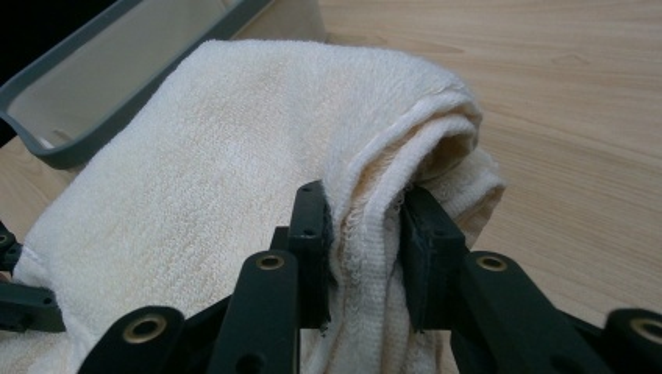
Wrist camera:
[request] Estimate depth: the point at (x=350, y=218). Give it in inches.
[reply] 3.1 inches.
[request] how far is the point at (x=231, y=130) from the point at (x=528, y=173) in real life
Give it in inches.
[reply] 6.6 inches.
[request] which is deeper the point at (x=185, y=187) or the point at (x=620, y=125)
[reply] The point at (x=620, y=125).
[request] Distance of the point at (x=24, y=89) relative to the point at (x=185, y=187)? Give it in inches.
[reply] 12.6 inches.
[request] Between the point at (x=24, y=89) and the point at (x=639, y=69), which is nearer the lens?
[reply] The point at (x=639, y=69).
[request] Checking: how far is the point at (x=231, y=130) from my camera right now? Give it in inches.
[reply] 4.4 inches.
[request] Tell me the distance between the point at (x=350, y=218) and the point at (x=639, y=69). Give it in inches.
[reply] 9.6 inches.
